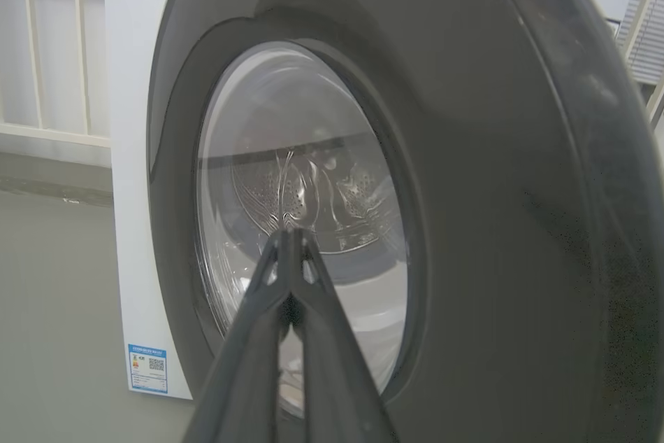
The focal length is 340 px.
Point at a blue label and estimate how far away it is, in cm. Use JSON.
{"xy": [147, 368], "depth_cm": 57.1}
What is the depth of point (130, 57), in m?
0.396
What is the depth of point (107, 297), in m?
0.803
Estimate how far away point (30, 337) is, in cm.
68.1
